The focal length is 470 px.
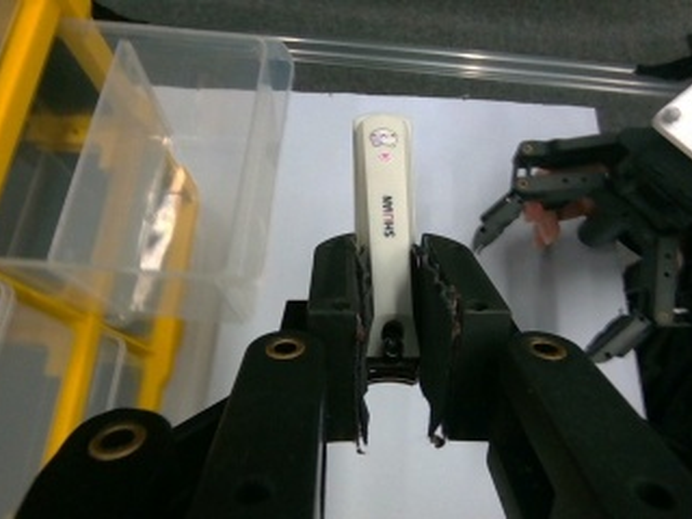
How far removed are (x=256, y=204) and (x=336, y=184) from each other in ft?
0.72

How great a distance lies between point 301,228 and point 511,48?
1132 millimetres

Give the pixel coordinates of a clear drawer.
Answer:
[200, 152]

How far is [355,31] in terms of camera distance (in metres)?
1.27

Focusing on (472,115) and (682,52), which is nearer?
(472,115)

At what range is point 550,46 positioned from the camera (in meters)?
1.27

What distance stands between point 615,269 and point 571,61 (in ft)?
3.53

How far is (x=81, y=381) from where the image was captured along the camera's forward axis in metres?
0.24

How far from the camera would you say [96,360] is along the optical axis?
0.814 feet

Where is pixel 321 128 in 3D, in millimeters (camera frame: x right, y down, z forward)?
(-23, -120, 430)

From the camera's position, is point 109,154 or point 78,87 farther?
point 78,87

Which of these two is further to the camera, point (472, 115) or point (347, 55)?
point (347, 55)

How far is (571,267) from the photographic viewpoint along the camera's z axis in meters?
0.38

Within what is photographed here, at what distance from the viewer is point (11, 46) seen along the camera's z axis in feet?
0.61

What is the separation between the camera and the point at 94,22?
21.3cm

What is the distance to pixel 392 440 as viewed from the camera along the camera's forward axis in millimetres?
336

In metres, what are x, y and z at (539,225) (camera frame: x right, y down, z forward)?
(0.130, -0.023, 0.316)

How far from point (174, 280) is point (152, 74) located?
115 mm
